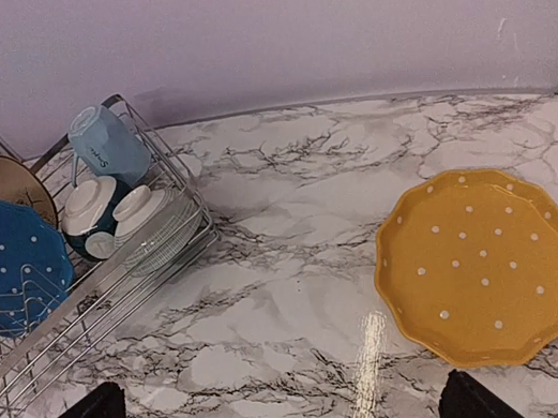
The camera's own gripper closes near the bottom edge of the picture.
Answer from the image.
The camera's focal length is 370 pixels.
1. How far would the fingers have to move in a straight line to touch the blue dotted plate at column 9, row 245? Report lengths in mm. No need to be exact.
From the fingertips, the distance to the blue dotted plate comes to 422mm.
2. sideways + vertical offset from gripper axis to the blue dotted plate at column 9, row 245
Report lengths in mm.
The sideways and vertical offset from the gripper's axis to the blue dotted plate at column 9, row 245 is 323mm to the left and 100mm down.
